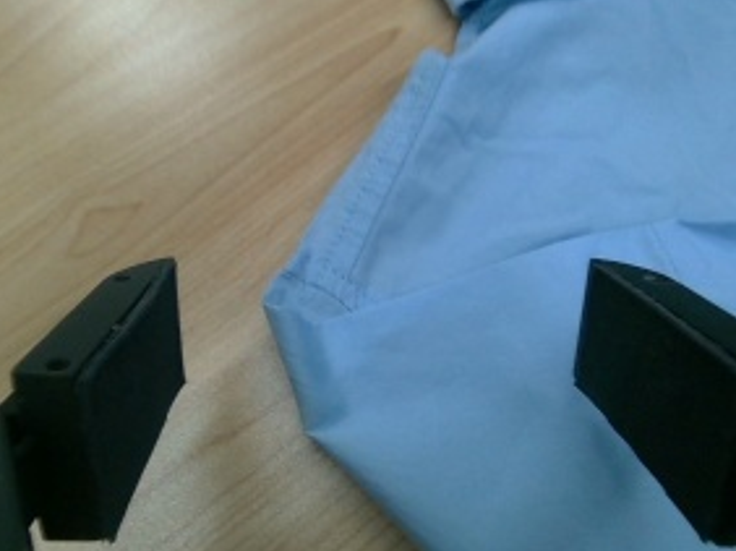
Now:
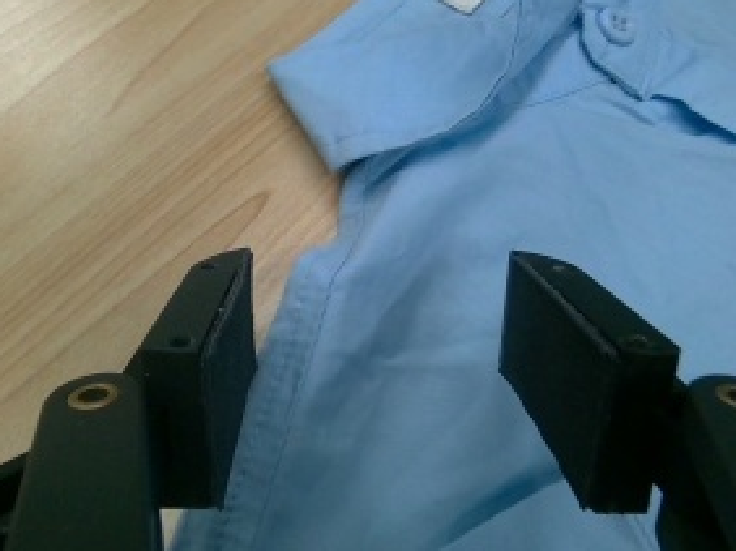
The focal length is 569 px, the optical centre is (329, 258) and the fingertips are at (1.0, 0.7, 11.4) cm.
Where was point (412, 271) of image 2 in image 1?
[512, 76]
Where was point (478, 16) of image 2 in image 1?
out of view
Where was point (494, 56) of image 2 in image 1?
out of view
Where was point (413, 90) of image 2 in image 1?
out of view
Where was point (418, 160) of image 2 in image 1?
[526, 1]
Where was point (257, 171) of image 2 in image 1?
[392, 14]
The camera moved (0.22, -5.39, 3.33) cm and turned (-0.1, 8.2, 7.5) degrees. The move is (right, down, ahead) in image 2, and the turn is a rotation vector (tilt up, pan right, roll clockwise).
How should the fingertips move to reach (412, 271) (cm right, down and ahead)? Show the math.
Match in image 1: (512, 76)
Lens distortion: small
Corrected for the turn = (512, 76) rotated by (0.1, -8.2, -7.5) degrees = (402, 64)
Parallax in y = 64 - 271 = -207 px
Pixels from centre = 64 - 258 = -194 px
Depth = (focal length * move down - pixels from centre * move ahead) / parallax = (569 * (-5.39) - (-194) * 3.33) / (-207) = (-3066.91 - (-646.02)) / (-207) = -2420.89 / (-207) = 11.7 cm
Right of the camera = (x - centre x) * depth / focal length = (412 - 329) * 11.7 / 569 = 1.7 cm
Down from the camera = (y - centre y) * depth / focal length = (271 - 258) * 11.7 / 569 = 0.3 cm
From the fingertips = (right, down, depth) - fingertips = (1.7, 0.3, 11.7) - (1.0, 0.7, 11.4) = (0.7, -0.4, 0.3) cm
Between the fingers? yes
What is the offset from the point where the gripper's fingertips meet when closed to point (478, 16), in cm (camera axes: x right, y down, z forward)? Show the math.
Match in image 1: out of view, so can't triangulate
Depth by eye: about 15.1 cm
Right of the camera = (x - centre x) * depth / focal length = (478 - 329) * 15.1 / 569 = 4.0 cm
Down from the camera = (y - centre y) * depth / focal length = (16 - 258) * 15.1 / 569 = -6.4 cm
From the fingertips = (right, down, depth) - fingertips = (4.0, -6.4, 15.1) - (1.0, 0.7, 11.4) = (3.0, -7.1, 3.7) cm
Between the fingers? no
